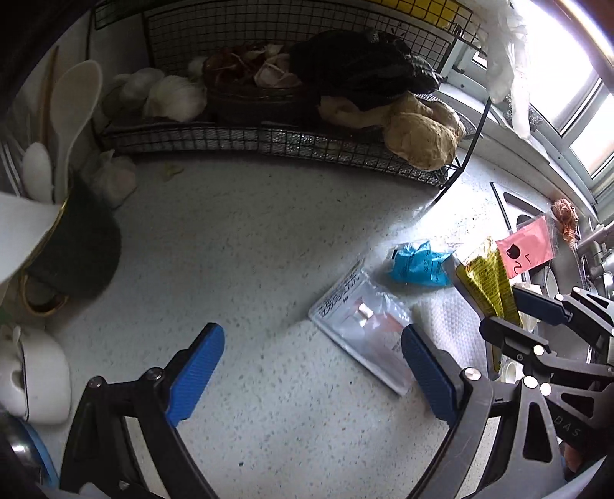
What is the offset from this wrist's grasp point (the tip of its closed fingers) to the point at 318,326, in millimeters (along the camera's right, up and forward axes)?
(6, -13, 31)

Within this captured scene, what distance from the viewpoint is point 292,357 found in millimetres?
150

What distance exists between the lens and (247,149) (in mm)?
183

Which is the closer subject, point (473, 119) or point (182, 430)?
point (182, 430)

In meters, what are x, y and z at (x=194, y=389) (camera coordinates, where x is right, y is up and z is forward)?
(-0.044, -0.050, 0.071)

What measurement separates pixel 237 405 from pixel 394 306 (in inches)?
5.45

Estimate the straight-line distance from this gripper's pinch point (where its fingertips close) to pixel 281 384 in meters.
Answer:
0.06

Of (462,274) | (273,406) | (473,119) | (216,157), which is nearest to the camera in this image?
(462,274)

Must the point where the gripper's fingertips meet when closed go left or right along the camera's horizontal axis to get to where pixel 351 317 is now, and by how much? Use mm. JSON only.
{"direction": "right", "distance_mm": 30}

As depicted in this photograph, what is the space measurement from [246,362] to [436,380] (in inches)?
4.74

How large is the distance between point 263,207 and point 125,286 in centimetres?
13.8

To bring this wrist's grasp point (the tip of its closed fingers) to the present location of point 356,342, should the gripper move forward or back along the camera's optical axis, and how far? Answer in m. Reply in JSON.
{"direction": "forward", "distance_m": 0.029}

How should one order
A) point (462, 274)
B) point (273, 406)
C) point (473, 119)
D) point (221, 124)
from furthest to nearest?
1. point (473, 119)
2. point (221, 124)
3. point (273, 406)
4. point (462, 274)

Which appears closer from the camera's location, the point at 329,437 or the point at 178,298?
the point at 329,437

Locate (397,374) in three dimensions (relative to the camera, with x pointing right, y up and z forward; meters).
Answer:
(0.066, -0.087, 0.153)

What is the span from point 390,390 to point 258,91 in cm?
25.6

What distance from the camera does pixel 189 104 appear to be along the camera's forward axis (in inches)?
5.40

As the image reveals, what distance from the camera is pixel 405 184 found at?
233 mm

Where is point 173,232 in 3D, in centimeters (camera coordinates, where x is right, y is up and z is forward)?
(-11.5, 2.2, 17.0)

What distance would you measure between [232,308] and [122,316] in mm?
96

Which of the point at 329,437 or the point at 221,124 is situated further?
the point at 221,124

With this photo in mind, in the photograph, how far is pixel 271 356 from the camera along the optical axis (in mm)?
148

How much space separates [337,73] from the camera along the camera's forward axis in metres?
0.14

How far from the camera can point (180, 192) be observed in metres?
0.19

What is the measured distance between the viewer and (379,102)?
15.2 centimetres

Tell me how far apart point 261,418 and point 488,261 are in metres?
0.18

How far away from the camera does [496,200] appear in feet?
0.87
